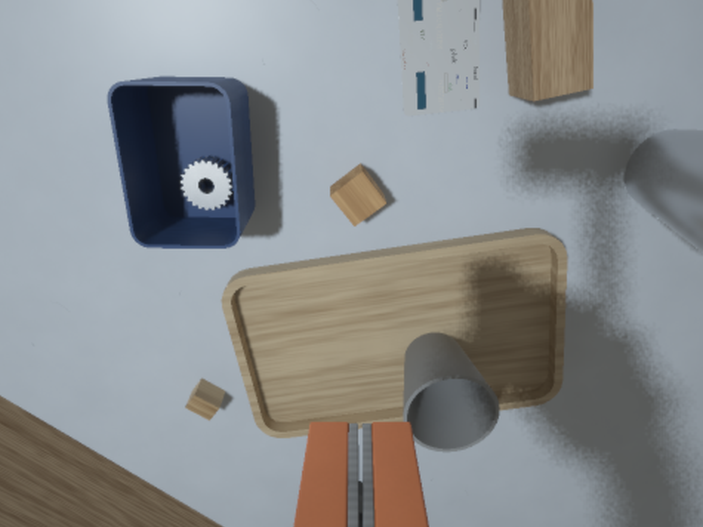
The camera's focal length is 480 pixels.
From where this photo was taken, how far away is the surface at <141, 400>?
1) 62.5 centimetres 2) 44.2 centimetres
2) 44.2 centimetres
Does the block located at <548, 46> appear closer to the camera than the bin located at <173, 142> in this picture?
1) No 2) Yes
2) Yes
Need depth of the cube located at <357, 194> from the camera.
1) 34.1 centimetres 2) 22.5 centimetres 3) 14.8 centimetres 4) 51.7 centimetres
1) 34.1 centimetres
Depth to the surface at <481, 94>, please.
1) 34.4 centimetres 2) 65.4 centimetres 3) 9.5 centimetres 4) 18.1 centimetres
1) 34.4 centimetres
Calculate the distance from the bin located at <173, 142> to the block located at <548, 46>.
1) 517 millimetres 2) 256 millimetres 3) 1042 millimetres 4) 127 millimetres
2) 256 millimetres
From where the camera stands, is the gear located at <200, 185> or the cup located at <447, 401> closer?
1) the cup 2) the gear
2) the gear
